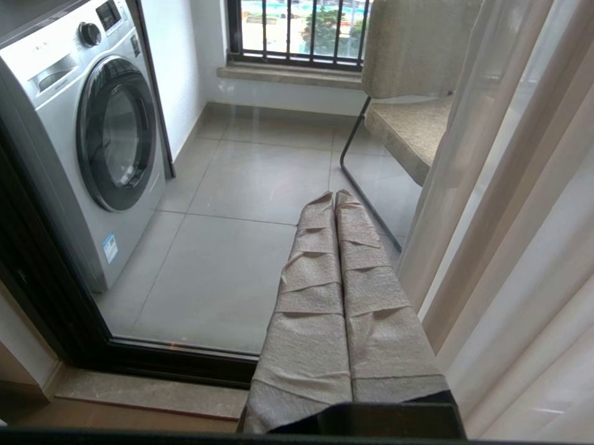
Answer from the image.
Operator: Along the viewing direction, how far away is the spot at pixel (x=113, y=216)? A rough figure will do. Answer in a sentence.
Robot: The depth is 121 centimeters.
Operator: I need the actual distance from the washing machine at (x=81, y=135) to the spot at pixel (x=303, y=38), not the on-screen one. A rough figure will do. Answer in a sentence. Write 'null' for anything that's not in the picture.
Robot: My estimate is 121 centimeters.
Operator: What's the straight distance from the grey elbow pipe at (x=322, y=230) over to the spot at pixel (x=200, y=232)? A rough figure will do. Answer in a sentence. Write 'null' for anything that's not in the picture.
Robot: null
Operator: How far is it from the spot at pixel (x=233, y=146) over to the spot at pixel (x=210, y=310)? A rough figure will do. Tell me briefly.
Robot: Somewhere around 86 centimeters.
